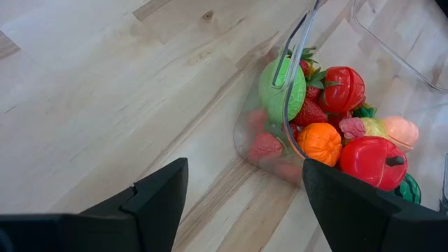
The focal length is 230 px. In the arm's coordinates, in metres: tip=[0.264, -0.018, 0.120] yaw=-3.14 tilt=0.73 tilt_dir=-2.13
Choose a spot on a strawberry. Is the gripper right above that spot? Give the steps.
Strawberry: pixel (267, 148)
Where the gripper would land: (182, 177)
Offset right in the image ≈ 0.075 m
Offset up in the image ≈ 0.028 m
Image right, in the arm's axes = (cos(yaw), sin(yaw)) = (cos(-3.14), sin(-3.14)) = (-1.000, -0.002)
Image up, in the arm's axes = (-sin(yaw), cos(yaw)) = (0.002, -1.000)
Move = offset right × image right + offset up × image up = 0.075 × (-1.000, -0.002) + 0.028 × (0.002, -1.000) = (-0.075, -0.028) m
New position = tip + move = (0.264, -0.018) + (-0.075, -0.028) = (0.189, -0.046) m
Distance to move = √((-0.075)² + (-0.028)²) = 0.080 m
Lined up (within 0.02 m)? 0.080 ≥ 0.02, so no
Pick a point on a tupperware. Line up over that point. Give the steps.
Tupperware: pixel (409, 98)
Where the gripper would land: (182, 177)
Offset right in the image ≈ 0.381 m
Offset up in the image ≈ 0.134 m
Image right, in the arm's axes = (cos(yaw), sin(yaw)) = (cos(-3.14), sin(-3.14)) = (-1.000, -0.002)
Image up, in the arm's axes = (-sin(yaw), cos(yaw)) = (0.002, -1.000)
Move = offset right × image right + offset up × image up = 0.381 × (-1.000, -0.002) + 0.134 × (0.002, -1.000) = (-0.381, -0.135) m
New position = tip + move = (0.264, -0.018) + (-0.381, -0.135) = (-0.117, -0.153) m
Distance to move = √((-0.381)² + (-0.135)²) = 0.404 m
Already lined up (within 0.02 m)? 0.404 ≥ 0.02, so no
